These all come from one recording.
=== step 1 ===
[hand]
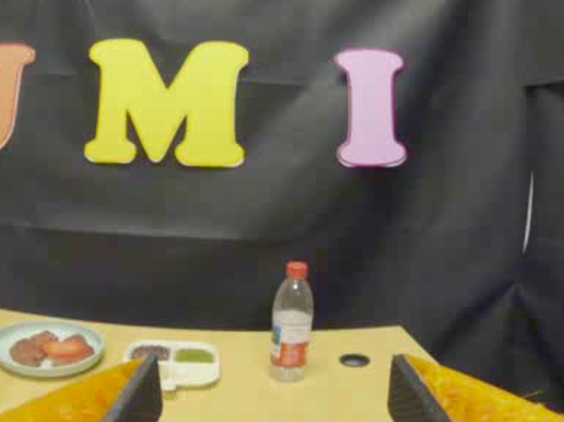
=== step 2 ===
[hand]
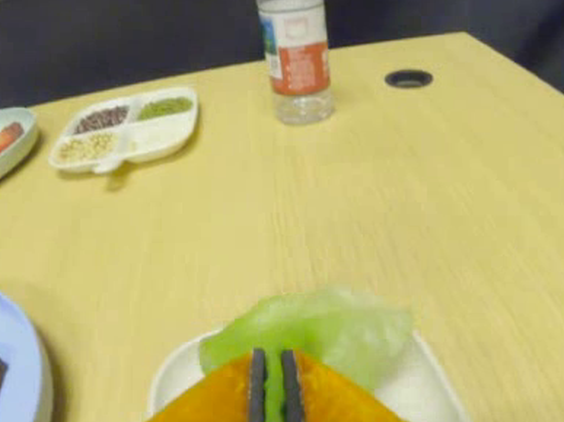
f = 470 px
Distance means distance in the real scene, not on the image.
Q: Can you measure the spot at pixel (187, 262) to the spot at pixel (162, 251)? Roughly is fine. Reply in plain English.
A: approx 0.03 m
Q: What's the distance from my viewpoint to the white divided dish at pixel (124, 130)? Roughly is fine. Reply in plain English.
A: I'd say 0.49 m.
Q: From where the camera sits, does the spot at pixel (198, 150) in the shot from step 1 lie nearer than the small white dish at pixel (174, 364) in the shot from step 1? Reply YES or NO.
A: NO.
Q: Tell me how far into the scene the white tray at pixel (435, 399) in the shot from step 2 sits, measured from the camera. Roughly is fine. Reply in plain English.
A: About 0.19 m from the camera.
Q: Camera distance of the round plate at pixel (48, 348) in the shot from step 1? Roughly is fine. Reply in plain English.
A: 0.70 m or so.
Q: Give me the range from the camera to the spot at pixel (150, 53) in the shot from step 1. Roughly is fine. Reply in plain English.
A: The camera is 0.97 m from the spot at pixel (150, 53) in the shot from step 1.
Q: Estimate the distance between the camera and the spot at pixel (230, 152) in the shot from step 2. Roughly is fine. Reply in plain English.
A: I'd say 0.44 m.
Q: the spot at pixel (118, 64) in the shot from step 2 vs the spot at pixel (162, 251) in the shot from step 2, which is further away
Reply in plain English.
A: My answer is the spot at pixel (118, 64) in the shot from step 2.
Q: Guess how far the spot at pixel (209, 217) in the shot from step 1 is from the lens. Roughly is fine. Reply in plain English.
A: The depth is 1.04 m.
